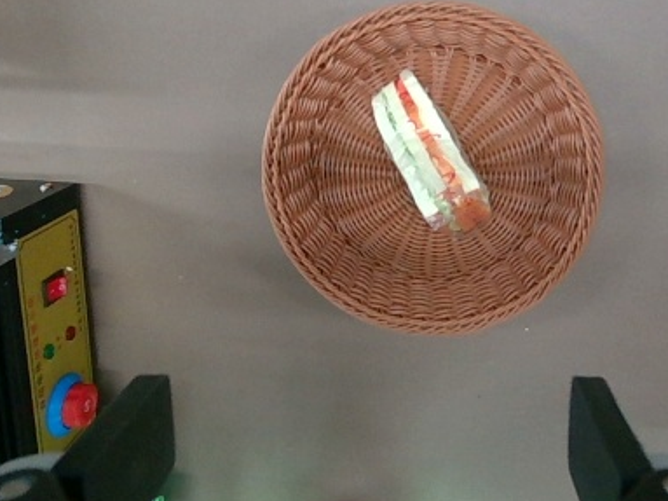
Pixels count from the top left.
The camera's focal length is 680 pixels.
(1) What's the camera depth reading for the sandwich at x=429, y=154, in mm? Digits only.
Solution: 531
(2) sideways move needed to align with the sandwich at x=429, y=154, in mm? Digits only. Positive means right.
Solution: 17
